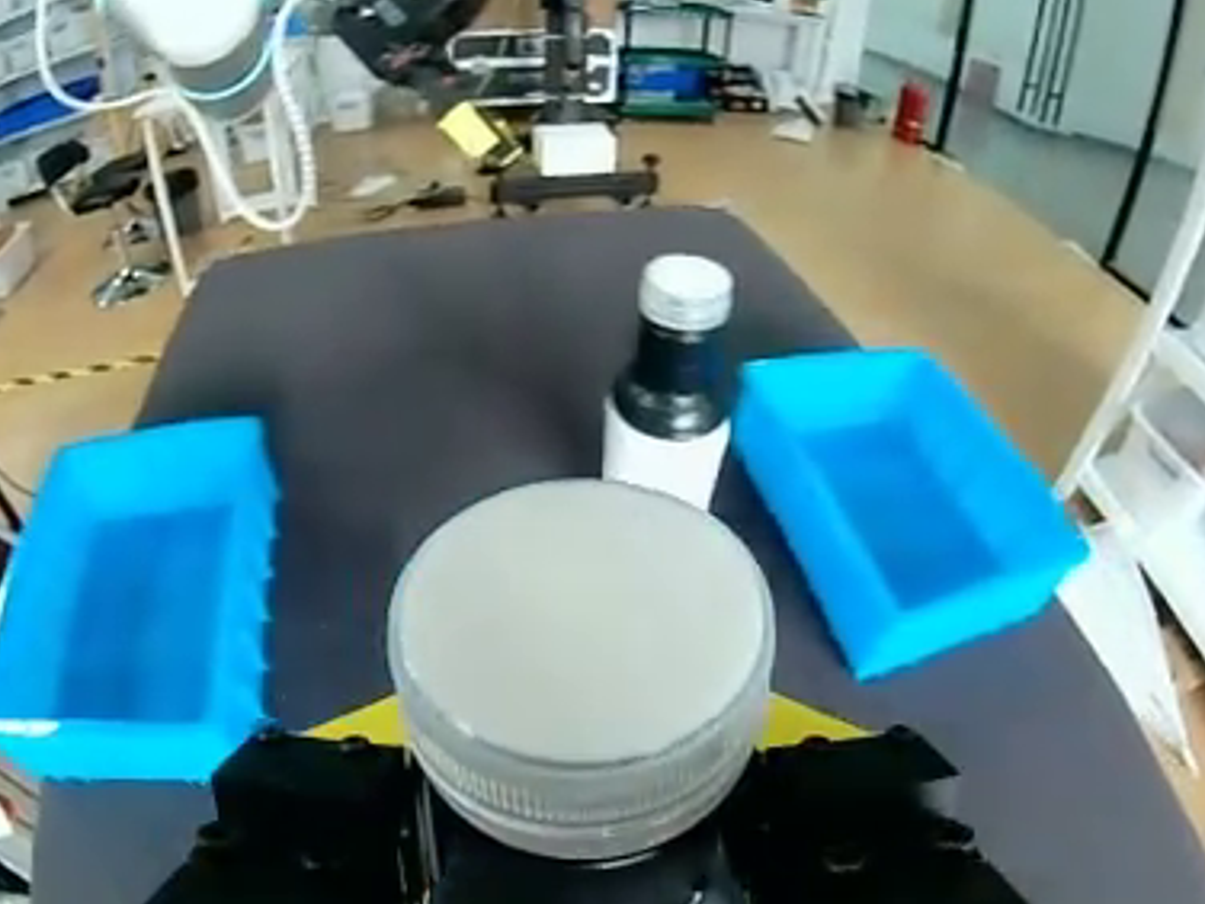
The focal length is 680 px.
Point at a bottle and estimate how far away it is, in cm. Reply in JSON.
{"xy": [671, 399], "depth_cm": 32.6}
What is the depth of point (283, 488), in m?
0.449
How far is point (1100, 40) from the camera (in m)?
2.419
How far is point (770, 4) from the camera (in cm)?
400.8
